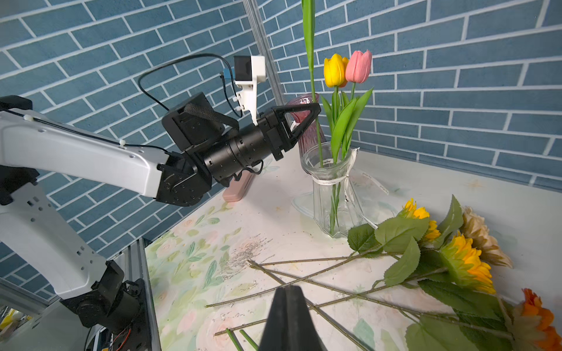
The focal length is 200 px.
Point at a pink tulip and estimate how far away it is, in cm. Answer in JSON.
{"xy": [358, 70], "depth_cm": 28.9}
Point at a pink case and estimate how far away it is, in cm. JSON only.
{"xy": [235, 192], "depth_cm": 67.2}
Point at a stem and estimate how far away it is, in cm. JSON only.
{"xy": [319, 311], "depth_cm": 34.8}
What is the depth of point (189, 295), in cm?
46.0
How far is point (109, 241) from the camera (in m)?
0.649
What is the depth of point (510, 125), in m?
0.387
